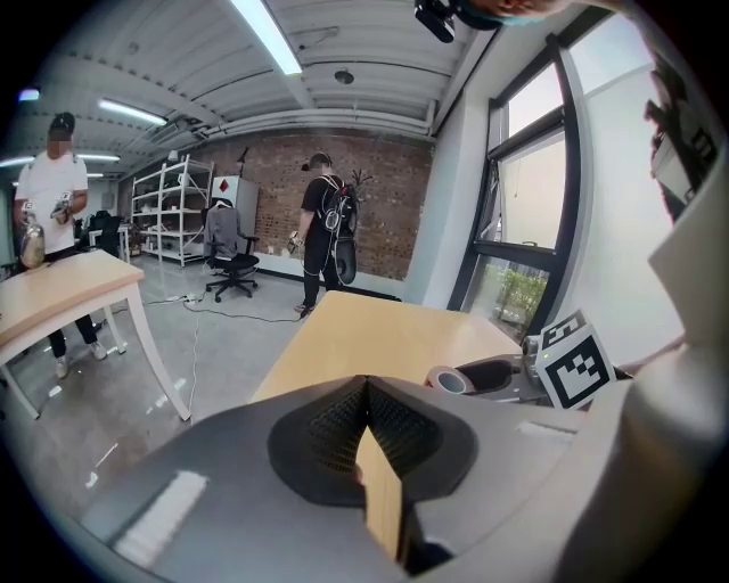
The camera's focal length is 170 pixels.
1. From the surface at (297,194), how far is the surface at (214,339)?
231 cm
2. which one closer to camera, the roll or the surface at (399,280)? Answer null if you can't see it.
the roll
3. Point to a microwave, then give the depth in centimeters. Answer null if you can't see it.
null
4. How far does the surface at (288,272) sit from the surface at (268,262)?
43 cm
